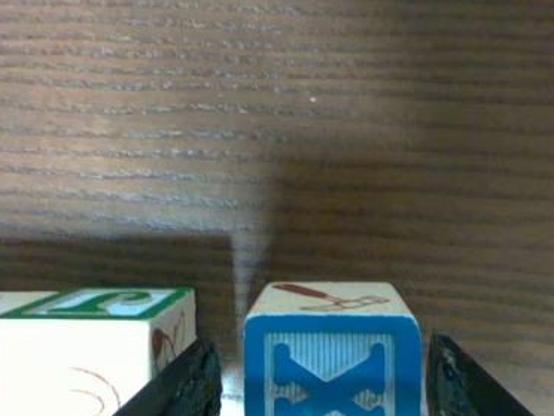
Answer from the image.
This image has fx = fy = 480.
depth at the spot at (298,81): 11.1 centimeters
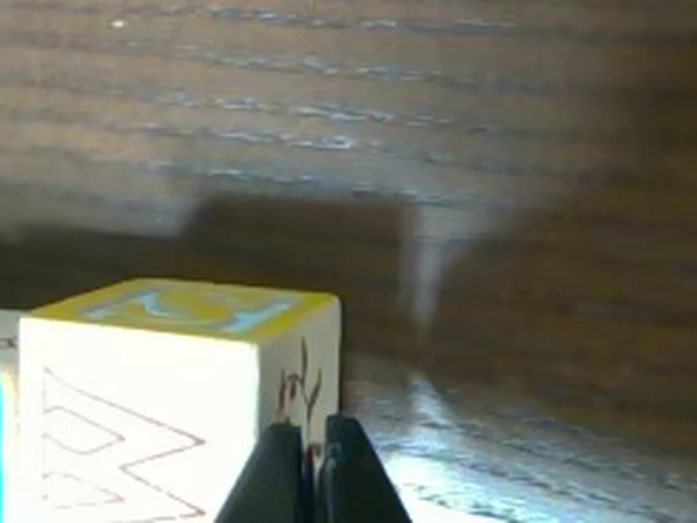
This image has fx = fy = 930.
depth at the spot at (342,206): 12.1 centimeters
